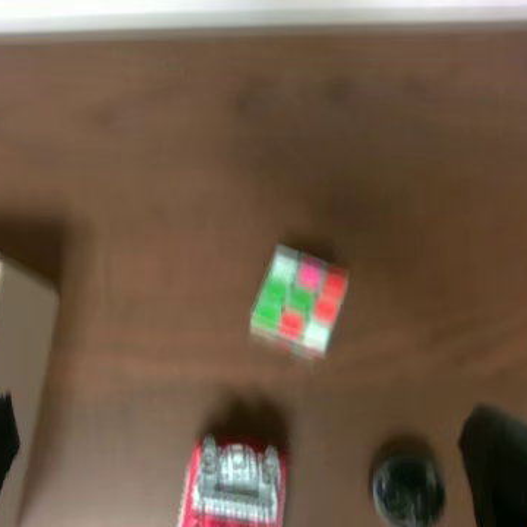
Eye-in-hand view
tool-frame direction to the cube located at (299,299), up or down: Down
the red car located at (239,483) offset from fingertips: Right by 0.2 centimeters, down by 18.3 centimeters and forward by 14.4 centimeters
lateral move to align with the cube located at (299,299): Right by 4.4 centimeters
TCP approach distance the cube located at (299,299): 22.4 centimeters
